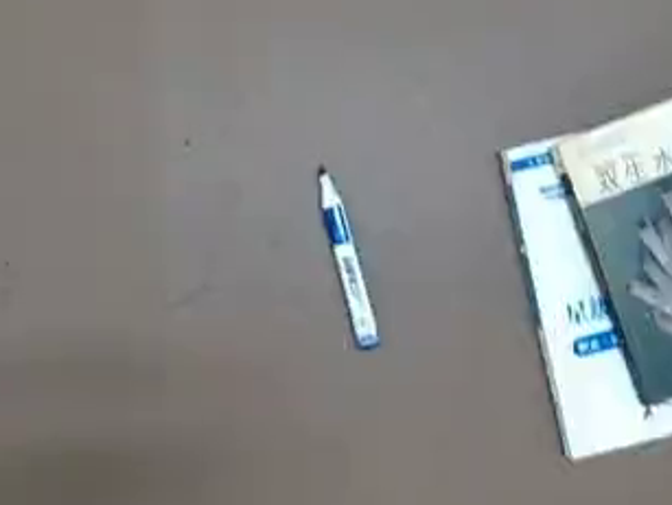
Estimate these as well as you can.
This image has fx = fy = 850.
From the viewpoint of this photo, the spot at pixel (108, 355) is 60.4 centimetres away.
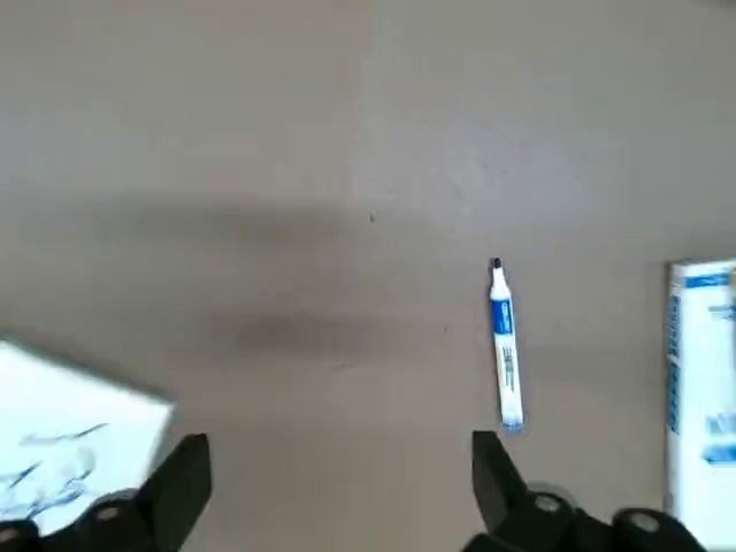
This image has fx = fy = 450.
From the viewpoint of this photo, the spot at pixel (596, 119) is 32.3 centimetres away.
